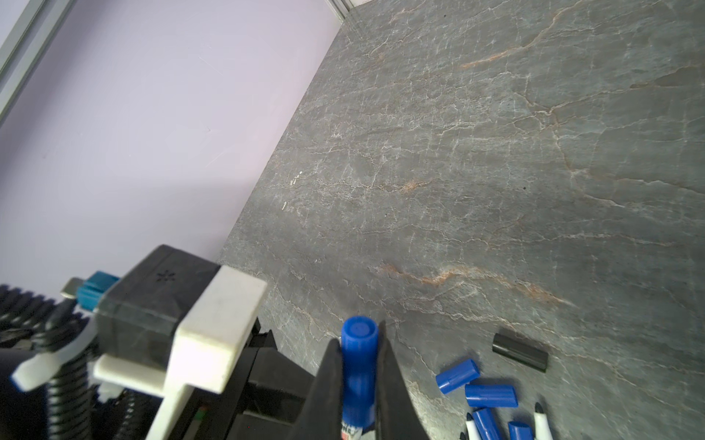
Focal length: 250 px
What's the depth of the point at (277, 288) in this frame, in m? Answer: about 0.404 m
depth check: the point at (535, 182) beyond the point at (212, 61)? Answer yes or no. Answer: no
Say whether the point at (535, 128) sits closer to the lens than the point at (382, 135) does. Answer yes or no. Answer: yes
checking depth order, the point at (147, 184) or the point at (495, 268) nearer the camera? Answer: the point at (495, 268)
